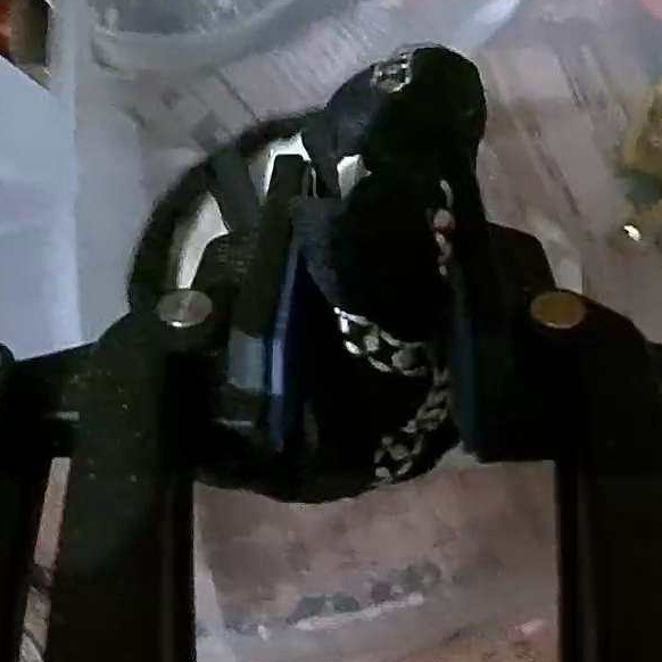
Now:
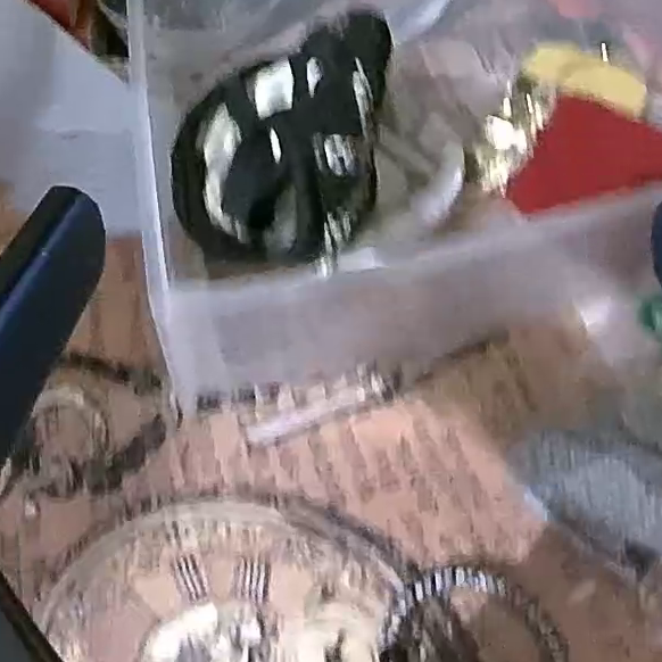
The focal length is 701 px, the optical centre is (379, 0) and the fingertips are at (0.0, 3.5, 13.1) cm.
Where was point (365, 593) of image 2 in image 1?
out of view
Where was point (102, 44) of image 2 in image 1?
[32, 41]
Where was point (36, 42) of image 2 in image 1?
out of view
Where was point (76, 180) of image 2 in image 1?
out of view
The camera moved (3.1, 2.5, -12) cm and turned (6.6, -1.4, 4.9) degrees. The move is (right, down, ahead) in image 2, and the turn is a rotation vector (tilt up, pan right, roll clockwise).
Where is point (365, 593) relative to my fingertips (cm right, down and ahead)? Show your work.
In image 1: out of view, so can't triangulate
Depth ≈ 15.5 cm
Right of the camera ≈ -0.4 cm
Down from the camera ≈ 17.9 cm
From the fingertips = (right, down, depth) - fingertips = (-0.4, 17.9, 15.5) - (0.0, 3.5, 13.1) = (-0.4, 14.4, 2.4) cm
Between the fingers? no
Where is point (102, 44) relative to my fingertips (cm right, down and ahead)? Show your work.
In image 1: (32, 41)
Lens distortion: large, but it has little effect on this depth
Corrected for the turn = (32, 41) rotated by (-6.6, 1.4, -4.9) degrees = (56, 151)
Disparity in y = 151 - 44 = 107 px
Pixels from centre = 151 - 0 = 151 px
Depth = (focal length * move down - pixels from centre * move ahead) / disparity = (701 * 2.5 - 151 * (-12)) / 107 = (1752.5 - (-1812)) / 107 = 3564.5 / 107 = 33.3 cm
Right of the camera ≈ -13.9 cm
Down from the camera ≈ 2.2 cm
From the fingertips = (right, down, depth) - fingertips = (-13.9, 2.2, 33.3) - (0.0, 3.5, 13.1) = (-13.9, -1.3, 20.2) cm
Between the fingers? no
